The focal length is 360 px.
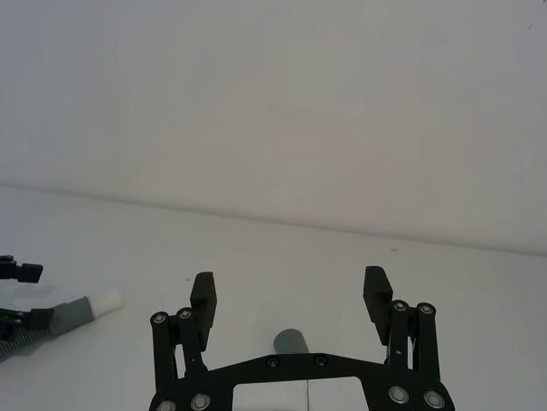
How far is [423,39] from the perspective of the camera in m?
0.406

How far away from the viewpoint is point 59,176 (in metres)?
0.611

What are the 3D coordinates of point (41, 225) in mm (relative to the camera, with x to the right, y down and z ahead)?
(-336, 29, 512)

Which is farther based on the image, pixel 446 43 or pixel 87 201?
pixel 87 201

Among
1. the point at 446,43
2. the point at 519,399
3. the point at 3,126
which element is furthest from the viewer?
the point at 3,126

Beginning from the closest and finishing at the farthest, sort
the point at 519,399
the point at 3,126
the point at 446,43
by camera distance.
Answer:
the point at 519,399 < the point at 446,43 < the point at 3,126

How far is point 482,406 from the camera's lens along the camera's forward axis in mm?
279

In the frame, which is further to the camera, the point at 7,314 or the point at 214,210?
the point at 214,210

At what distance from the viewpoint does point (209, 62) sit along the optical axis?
0.472 meters

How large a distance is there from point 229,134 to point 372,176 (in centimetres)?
21.3

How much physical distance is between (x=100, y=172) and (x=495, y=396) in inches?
23.66

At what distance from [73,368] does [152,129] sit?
0.350m

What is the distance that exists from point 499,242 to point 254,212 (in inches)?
14.61

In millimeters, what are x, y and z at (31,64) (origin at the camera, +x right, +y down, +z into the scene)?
(-353, -205, 516)

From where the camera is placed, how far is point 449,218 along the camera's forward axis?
1.662 ft

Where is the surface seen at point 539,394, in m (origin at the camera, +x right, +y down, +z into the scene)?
(0.220, 0.156, 0.290)

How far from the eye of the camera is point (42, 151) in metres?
0.589

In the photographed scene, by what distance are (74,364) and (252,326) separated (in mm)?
155

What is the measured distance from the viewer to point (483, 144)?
0.446 m

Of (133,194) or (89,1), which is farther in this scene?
(133,194)

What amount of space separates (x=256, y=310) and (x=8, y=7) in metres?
0.522

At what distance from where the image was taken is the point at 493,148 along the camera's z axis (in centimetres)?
44.6

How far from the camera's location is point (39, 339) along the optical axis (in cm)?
32.0
